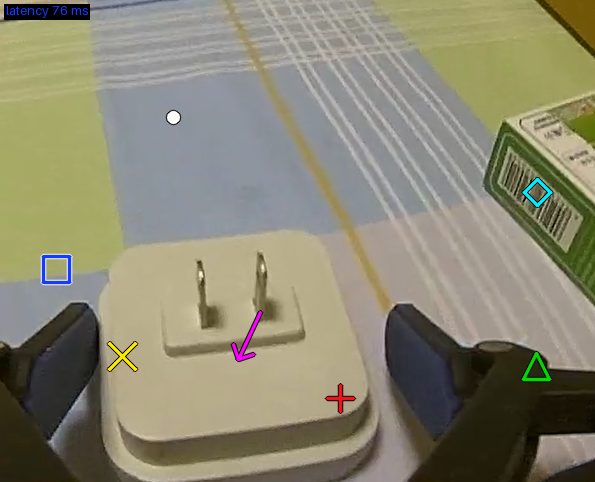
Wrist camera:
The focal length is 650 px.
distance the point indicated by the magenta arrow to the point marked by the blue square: 8.4 cm
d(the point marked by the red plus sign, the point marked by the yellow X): 4.6 cm
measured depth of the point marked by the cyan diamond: 20.3 cm
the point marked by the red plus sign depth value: 13.2 cm
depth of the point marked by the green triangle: 9.9 cm
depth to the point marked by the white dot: 24.5 cm
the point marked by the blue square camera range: 19.1 cm
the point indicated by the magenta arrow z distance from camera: 13.6 cm
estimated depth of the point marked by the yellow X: 13.4 cm
